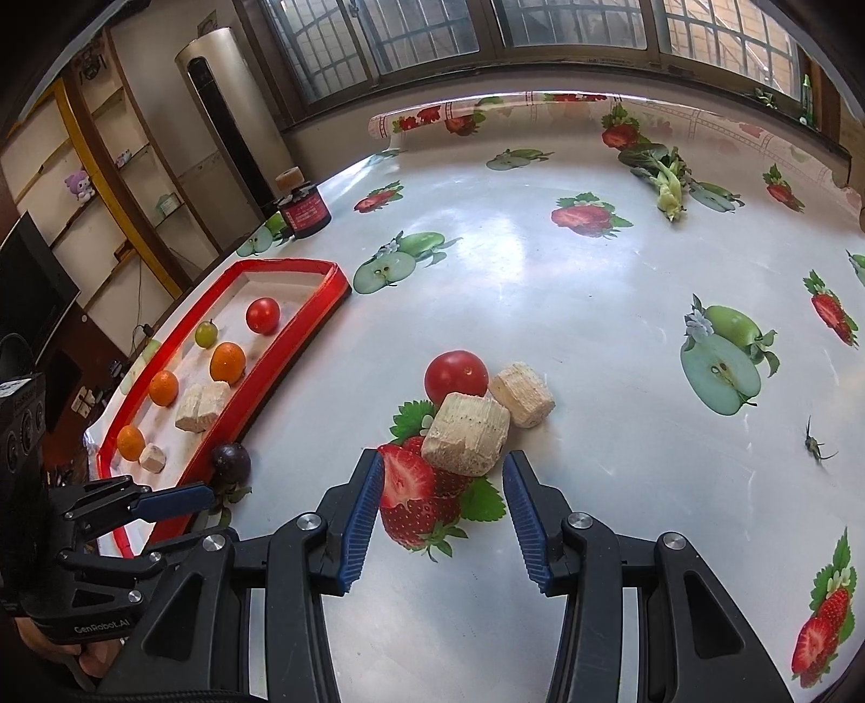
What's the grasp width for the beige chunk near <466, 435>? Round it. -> 3 cm
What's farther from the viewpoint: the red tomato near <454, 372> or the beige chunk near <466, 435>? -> The red tomato
